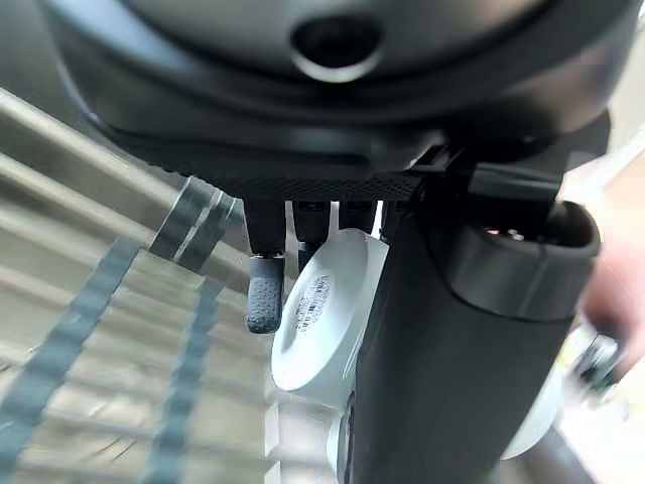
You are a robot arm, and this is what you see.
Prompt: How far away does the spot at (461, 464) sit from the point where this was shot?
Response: I'd estimate 8 cm.

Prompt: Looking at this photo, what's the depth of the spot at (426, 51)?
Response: The depth is 4 cm.

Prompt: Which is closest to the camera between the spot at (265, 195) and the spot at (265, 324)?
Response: Looks like the spot at (265, 195).

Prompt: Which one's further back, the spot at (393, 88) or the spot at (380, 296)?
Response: The spot at (380, 296), I'd say.

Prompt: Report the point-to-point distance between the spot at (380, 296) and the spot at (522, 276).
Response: Straight line: 3 cm.

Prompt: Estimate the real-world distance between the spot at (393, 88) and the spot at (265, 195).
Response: The distance is about 6 cm.

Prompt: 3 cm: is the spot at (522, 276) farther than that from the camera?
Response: yes

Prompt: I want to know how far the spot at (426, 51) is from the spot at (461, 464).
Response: Estimated: 9 cm.

